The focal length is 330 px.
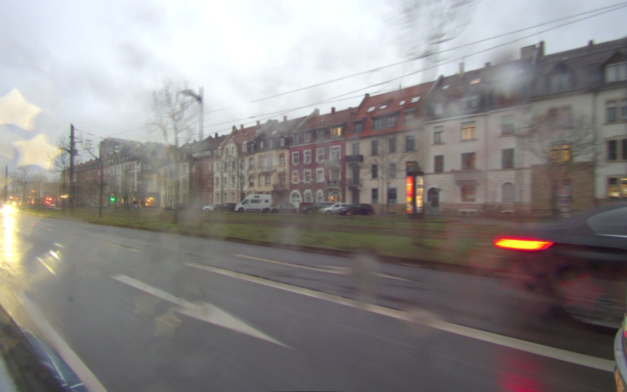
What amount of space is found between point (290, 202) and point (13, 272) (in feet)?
162

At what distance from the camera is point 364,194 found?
46.5 meters

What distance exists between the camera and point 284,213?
43.8 m

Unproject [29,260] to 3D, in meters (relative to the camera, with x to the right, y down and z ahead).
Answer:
(-7.68, 1.74, 8.96)

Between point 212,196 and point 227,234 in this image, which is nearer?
point 227,234

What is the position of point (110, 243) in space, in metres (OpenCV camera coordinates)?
(-7.36, 1.76, 12.08)

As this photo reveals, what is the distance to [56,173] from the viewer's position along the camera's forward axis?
34.1 m

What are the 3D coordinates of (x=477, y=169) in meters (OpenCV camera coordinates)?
(19.02, -2.85, 36.76)

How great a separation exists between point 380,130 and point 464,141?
1119 cm

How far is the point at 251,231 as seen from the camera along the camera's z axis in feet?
47.7

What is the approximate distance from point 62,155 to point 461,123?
44.2 m

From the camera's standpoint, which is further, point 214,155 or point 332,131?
point 214,155

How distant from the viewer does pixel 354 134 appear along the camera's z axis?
158ft

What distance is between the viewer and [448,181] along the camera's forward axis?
38822mm

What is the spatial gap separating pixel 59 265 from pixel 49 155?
3385 centimetres

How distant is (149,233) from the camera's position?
16112mm

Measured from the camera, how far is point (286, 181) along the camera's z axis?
5733 cm

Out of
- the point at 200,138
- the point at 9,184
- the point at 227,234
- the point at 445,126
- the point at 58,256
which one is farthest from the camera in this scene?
the point at 9,184

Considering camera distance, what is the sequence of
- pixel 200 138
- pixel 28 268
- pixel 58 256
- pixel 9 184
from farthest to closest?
1. pixel 9 184
2. pixel 200 138
3. pixel 58 256
4. pixel 28 268

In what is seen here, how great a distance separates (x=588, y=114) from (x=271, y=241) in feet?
114

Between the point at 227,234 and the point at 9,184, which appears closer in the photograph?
the point at 227,234

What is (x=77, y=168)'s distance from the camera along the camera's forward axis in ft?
117

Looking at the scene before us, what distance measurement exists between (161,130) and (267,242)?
10.5 meters
